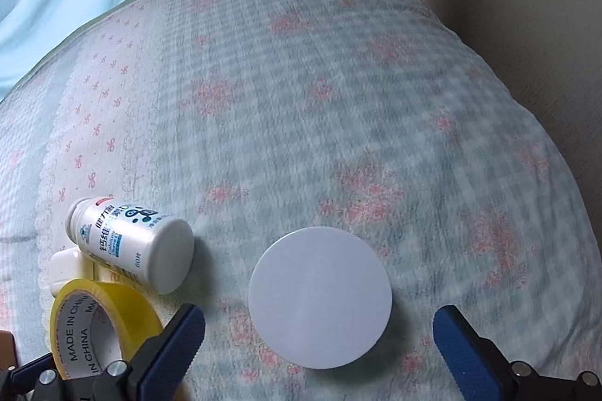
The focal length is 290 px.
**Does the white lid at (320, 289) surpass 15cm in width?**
no

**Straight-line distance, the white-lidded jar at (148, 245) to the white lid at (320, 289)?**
9.8cm

